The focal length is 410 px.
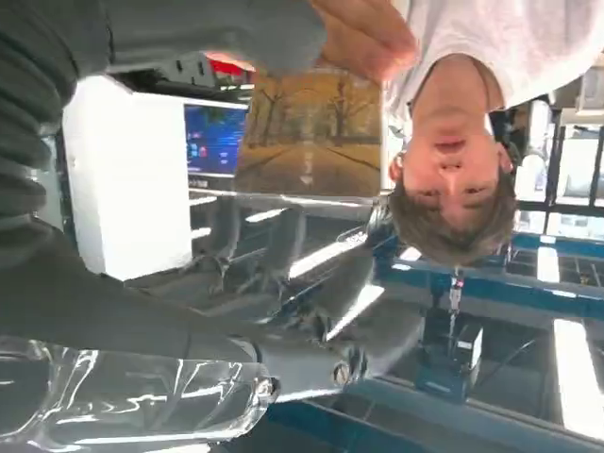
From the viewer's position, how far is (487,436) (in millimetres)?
2034

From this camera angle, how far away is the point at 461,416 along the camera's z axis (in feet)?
6.920

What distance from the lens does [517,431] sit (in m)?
1.946

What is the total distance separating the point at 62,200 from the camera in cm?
329.8

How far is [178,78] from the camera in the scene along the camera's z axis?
137.0 cm

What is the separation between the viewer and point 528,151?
1707 millimetres
